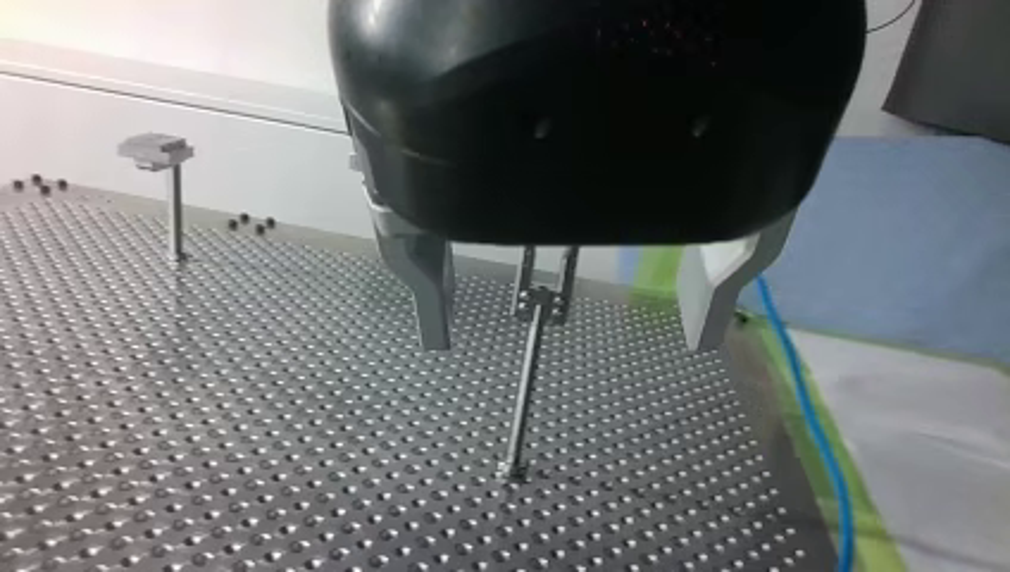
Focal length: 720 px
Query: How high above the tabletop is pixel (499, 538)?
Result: 0.0 centimetres.
